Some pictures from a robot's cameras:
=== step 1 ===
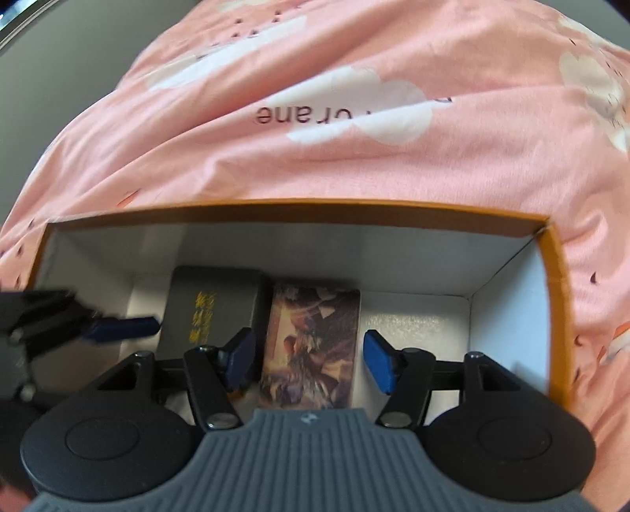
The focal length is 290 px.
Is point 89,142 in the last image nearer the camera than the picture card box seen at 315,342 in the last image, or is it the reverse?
The picture card box seen at 315,342 in the last image

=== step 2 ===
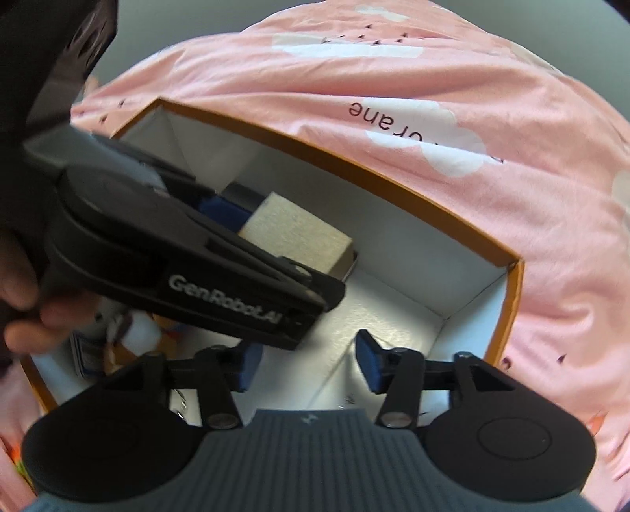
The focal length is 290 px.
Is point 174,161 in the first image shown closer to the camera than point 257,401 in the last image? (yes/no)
No

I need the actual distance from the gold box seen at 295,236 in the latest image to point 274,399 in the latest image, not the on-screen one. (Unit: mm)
About 125 mm

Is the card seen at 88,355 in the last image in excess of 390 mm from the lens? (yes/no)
No

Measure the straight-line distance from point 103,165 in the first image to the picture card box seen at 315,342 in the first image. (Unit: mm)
About 291 mm

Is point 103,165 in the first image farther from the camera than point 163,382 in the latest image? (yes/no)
Yes

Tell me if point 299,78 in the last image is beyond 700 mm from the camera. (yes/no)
No

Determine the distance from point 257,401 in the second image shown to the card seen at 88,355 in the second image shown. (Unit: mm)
About 136 mm

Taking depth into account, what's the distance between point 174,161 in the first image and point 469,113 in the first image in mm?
About 263 mm

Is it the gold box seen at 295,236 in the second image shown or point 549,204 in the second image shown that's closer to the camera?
The gold box seen at 295,236 in the second image shown

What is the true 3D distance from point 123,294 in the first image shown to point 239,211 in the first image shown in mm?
About 191 mm

